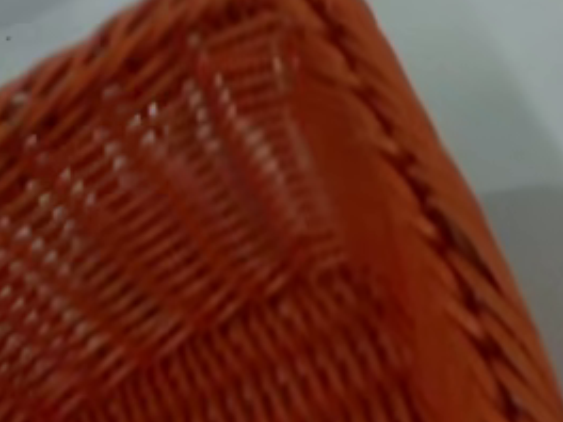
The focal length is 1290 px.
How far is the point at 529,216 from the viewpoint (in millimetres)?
385

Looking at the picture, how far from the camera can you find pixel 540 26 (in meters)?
0.420

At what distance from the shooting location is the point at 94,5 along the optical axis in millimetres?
512

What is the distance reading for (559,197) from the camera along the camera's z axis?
384 mm

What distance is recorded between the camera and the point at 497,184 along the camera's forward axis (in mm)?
396
